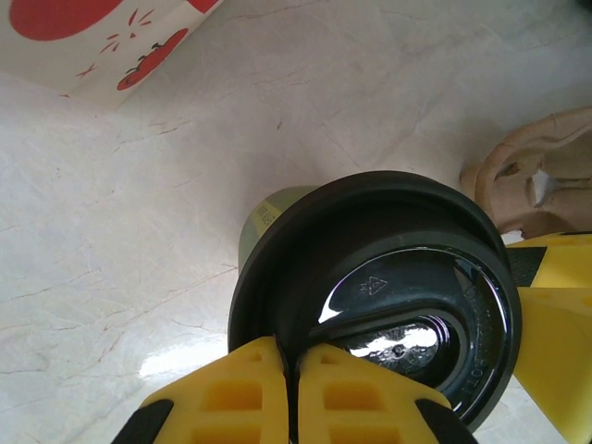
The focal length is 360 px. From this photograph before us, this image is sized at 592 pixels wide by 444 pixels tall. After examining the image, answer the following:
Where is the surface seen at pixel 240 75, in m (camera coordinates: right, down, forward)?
(-0.024, -0.071, 0.174)

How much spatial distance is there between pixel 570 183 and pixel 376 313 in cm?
21.6

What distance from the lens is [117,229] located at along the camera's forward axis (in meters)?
0.18

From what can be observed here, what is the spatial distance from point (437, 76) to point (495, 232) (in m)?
0.13

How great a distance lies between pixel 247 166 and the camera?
0.18m

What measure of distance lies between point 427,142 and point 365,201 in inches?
5.31

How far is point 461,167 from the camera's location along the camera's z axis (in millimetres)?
210

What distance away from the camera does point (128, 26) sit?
0.333 ft

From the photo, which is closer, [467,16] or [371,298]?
[371,298]

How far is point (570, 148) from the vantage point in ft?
0.69

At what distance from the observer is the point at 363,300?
82 millimetres

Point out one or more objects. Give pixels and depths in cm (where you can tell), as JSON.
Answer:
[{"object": "black lid", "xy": [370, 278], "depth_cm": 8.1}, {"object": "pale bench", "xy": [120, 231], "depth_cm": 17.9}, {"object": "brown cardboard carrier", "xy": [536, 158]}]

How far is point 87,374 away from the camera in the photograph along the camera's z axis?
192 mm

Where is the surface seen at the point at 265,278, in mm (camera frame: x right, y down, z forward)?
(-6, 14, 92)

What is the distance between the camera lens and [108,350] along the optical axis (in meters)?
0.19

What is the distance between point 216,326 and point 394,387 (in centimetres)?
14.9

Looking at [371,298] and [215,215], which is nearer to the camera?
[371,298]

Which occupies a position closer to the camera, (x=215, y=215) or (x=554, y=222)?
(x=215, y=215)
